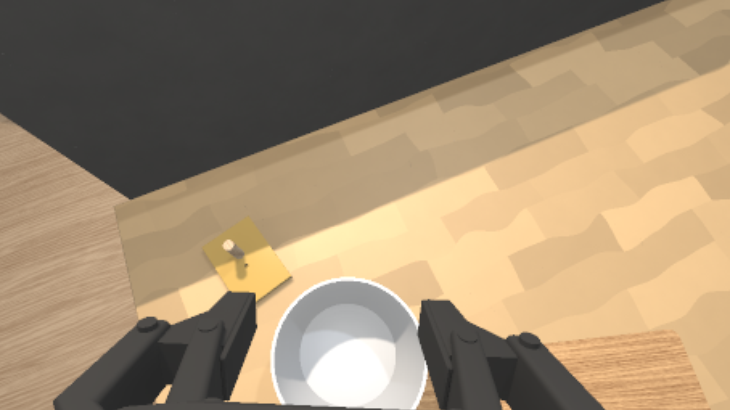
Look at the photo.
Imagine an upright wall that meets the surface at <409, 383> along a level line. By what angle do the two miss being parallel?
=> 8 degrees
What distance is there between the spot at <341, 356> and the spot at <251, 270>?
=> 0.153 m
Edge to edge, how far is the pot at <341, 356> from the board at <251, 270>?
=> 0.051 m
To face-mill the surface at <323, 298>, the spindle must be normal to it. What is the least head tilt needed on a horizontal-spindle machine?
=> 11 degrees
